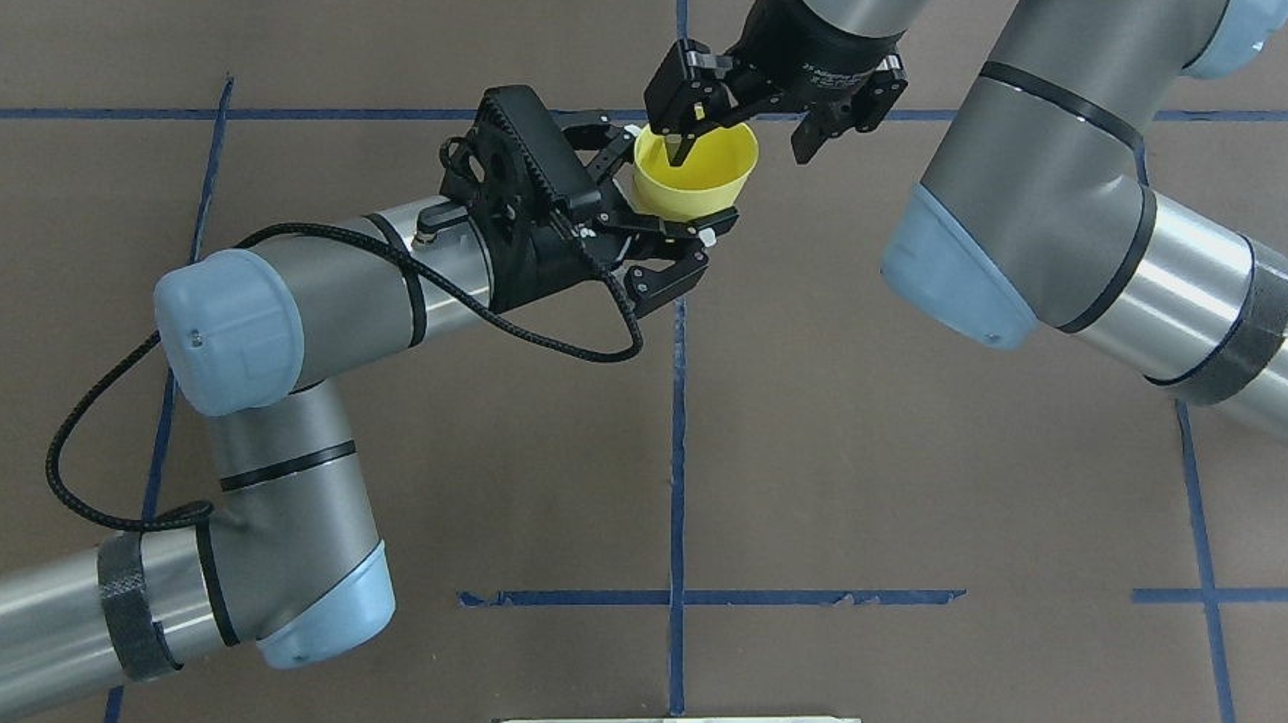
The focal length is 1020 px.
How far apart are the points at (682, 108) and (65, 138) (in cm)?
62.6
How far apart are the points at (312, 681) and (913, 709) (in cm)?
43.1
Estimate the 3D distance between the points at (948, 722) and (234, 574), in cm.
49.1
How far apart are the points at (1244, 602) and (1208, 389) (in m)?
0.413
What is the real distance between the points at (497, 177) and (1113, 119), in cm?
29.6
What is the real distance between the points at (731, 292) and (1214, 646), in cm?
44.2
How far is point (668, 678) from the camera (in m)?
0.736
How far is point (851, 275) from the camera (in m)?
0.851
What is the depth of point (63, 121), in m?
0.892
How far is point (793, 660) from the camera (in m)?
0.739
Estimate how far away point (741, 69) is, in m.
0.562
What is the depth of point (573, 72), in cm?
91.4
